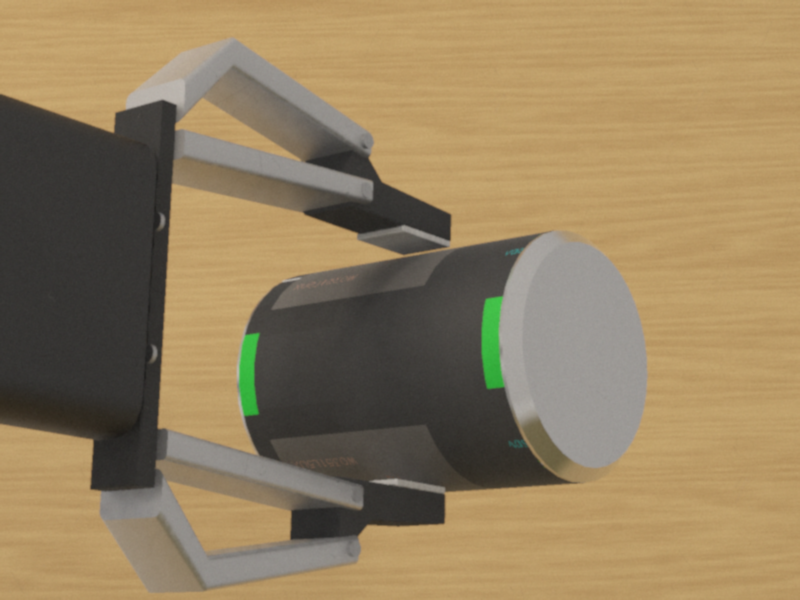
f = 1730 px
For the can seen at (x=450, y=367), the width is 7.2 centimetres.
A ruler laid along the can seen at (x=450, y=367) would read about 12.6 centimetres.
